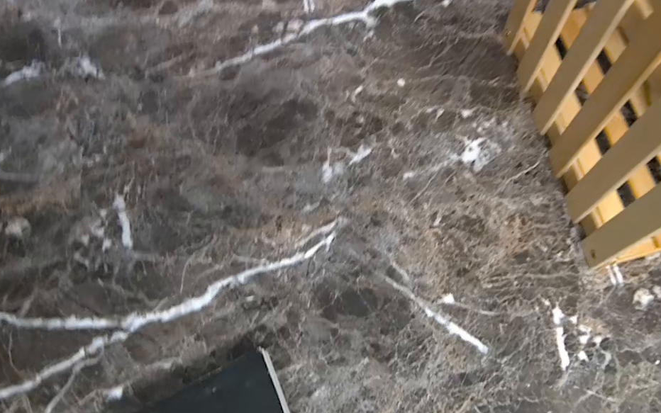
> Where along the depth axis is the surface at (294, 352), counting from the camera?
13.1 inches.
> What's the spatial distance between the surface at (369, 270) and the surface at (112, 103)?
9.5 inches.
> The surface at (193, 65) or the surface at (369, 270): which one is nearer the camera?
The surface at (369, 270).
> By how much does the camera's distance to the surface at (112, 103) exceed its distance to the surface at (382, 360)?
3.3 inches.
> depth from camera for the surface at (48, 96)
16.3 inches.
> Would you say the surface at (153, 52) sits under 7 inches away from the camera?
No.
